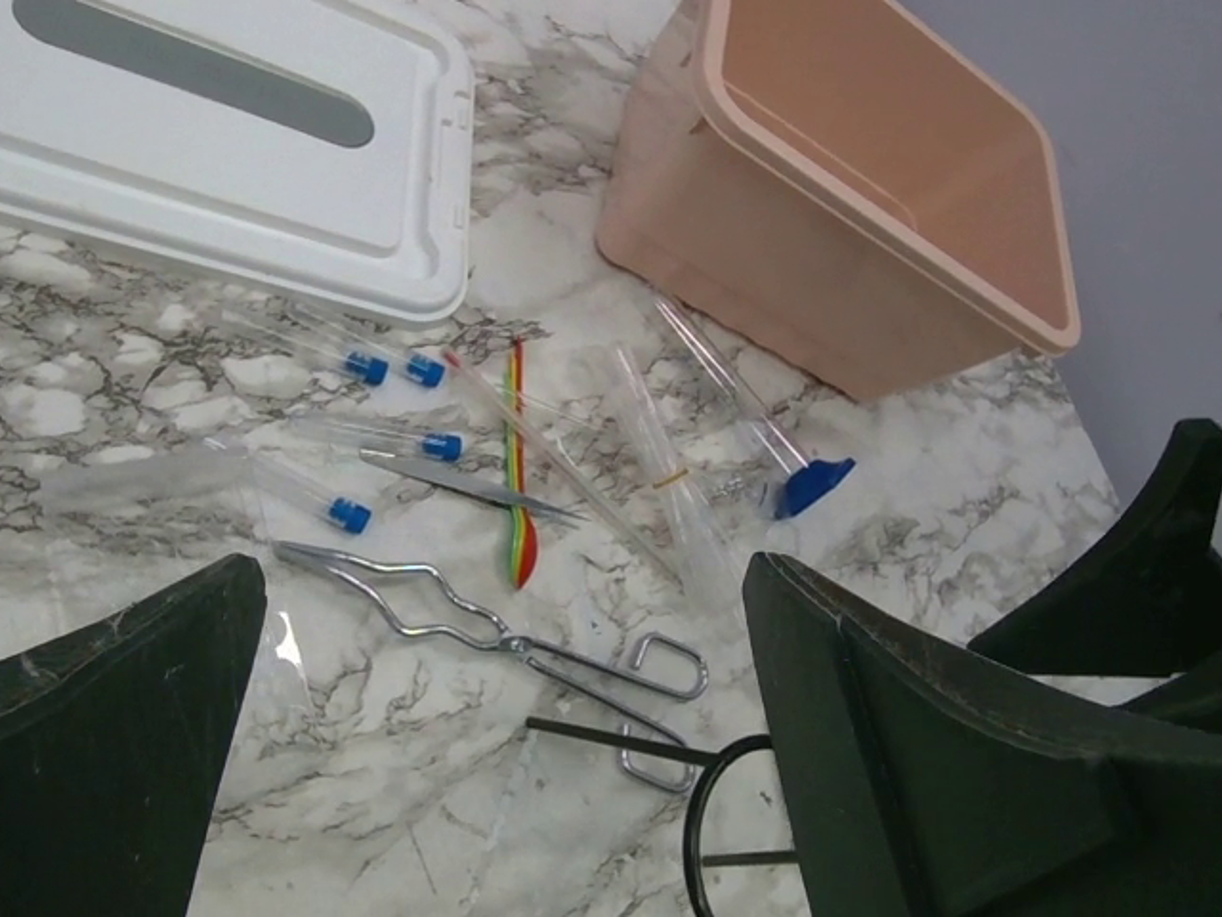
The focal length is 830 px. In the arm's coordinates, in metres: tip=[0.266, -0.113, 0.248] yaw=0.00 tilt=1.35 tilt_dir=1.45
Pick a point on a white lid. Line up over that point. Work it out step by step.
White lid: pixel (228, 134)
Where the gripper would land: (259, 736)
Offset right in the image: about -0.060 m
Offset up in the image: about 0.279 m
Image right, in the arm's axes = (cos(yaw), sin(yaw)) = (cos(0.00), sin(0.00)) = (1.000, 0.000)
Image up, in the arm's axes = (-sin(yaw), cos(yaw)) = (0.000, 1.000)
Move = offset right * image right + offset up * image up = -0.060 * (1.000, 0.000) + 0.279 * (0.000, 1.000) = (-0.060, 0.279) m
New position = tip + move = (0.266, -0.113) + (-0.060, 0.279) = (0.206, 0.166) m
Length of the move = sqrt((-0.060)^2 + 0.279^2) = 0.285 m
Already lined up (within 0.02 m)? 0.285 >= 0.02, so no
